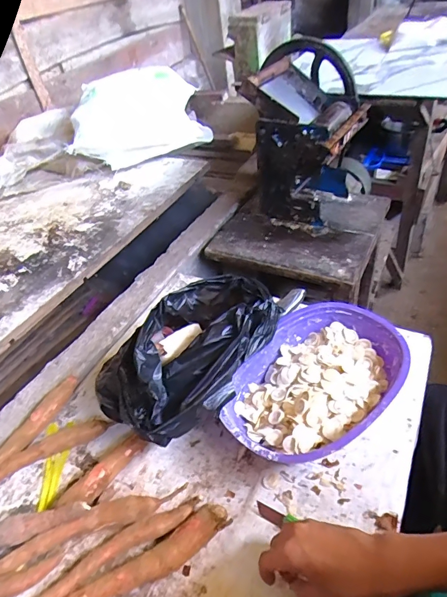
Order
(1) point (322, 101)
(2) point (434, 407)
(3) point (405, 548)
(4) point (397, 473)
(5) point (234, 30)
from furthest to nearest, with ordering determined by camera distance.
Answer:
(5) point (234, 30)
(1) point (322, 101)
(2) point (434, 407)
(4) point (397, 473)
(3) point (405, 548)

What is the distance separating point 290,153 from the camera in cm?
82.6

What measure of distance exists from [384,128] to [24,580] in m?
1.425

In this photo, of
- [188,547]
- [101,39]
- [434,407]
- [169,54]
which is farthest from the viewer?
[169,54]

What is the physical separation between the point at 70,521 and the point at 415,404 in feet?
1.693

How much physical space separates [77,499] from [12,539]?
9.5 cm

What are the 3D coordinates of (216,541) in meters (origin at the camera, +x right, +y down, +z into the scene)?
(-0.009, 0.309, 0.510)

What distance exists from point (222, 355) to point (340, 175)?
603 millimetres

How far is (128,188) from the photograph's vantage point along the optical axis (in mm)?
1220

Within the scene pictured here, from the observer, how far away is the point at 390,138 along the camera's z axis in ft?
4.381

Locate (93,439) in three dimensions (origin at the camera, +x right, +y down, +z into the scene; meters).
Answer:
(-0.205, 0.222, 0.634)

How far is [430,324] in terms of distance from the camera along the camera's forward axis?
1524 mm

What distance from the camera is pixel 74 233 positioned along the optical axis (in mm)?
1069

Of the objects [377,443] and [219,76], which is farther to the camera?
[219,76]

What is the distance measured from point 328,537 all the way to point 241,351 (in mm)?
267

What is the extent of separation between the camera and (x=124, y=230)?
105.6 centimetres

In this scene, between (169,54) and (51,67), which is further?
(169,54)

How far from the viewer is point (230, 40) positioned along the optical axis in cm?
165.3

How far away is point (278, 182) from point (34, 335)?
122.9 centimetres

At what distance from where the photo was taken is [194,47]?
8.152 ft

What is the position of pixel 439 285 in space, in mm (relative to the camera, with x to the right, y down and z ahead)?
(882, -55, 1639)

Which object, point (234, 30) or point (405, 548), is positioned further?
point (234, 30)

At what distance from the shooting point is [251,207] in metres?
1.065
